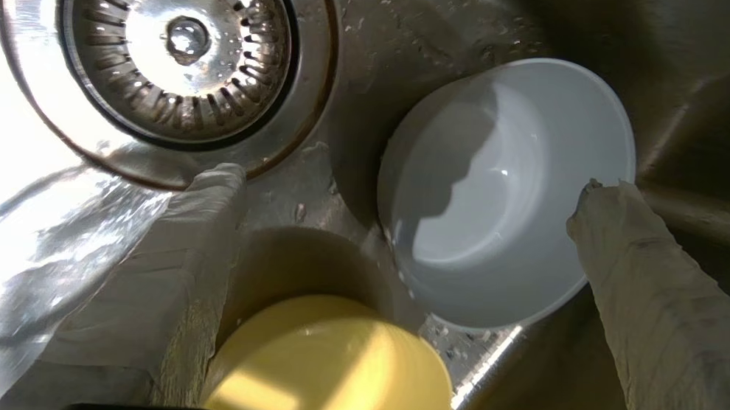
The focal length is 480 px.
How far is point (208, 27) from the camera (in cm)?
19.0
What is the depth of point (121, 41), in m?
0.180
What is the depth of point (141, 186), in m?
0.194
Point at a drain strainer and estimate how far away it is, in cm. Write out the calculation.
Pixel: (178, 43)
Edge pixels: (67, 48), (291, 48)
Span in the image = 291 - 67 = 224 px
True span ≈ 8.4 cm
Distance = focal length * true span / span in the image = 480 * 8.4 / 224 = 18.0 cm
